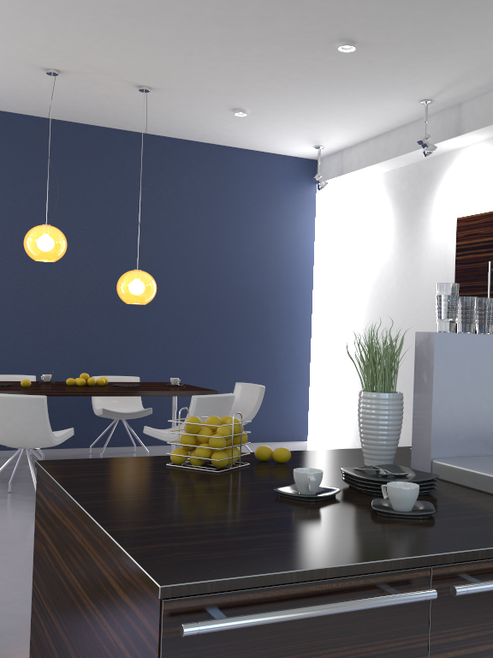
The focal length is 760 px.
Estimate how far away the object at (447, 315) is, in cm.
243.4
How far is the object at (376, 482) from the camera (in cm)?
211.9
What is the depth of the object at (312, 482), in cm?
199.2
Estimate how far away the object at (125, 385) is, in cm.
678.8
